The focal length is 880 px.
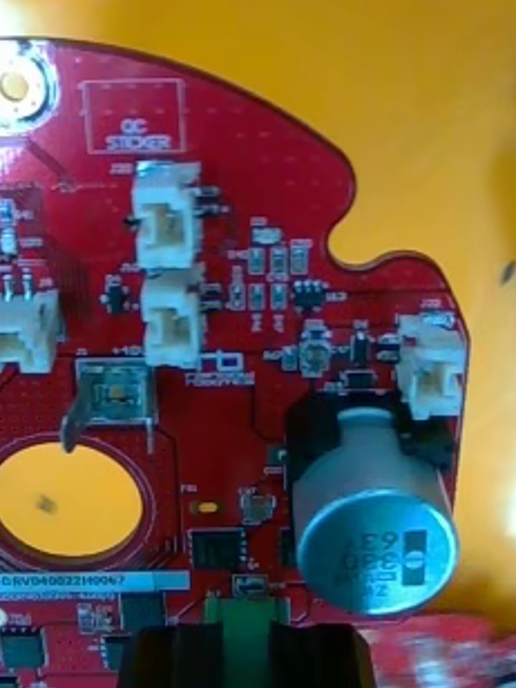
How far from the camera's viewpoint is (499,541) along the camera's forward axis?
0.25 metres

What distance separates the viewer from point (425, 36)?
0.18 metres

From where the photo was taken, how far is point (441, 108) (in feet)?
0.63

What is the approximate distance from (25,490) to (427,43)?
5.76 inches

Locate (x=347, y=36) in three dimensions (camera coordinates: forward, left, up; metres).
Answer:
(0.183, -0.019, 0.066)

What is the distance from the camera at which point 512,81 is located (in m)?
0.19

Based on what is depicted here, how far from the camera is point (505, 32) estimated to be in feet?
0.61

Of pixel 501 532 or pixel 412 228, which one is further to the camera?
pixel 501 532

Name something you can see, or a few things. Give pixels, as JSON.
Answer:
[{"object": "board", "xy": [92, 282]}]

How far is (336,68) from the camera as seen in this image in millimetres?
186

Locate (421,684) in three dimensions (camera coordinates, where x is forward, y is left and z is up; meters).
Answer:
(0.245, -0.043, -0.090)

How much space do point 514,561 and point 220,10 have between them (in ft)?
0.55

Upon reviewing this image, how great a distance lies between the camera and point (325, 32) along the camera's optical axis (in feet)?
0.60

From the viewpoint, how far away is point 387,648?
24.0 centimetres

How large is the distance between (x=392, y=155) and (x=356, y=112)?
0.01 meters

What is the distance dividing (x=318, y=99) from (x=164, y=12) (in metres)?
0.04

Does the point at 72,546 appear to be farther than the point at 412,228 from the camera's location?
Yes
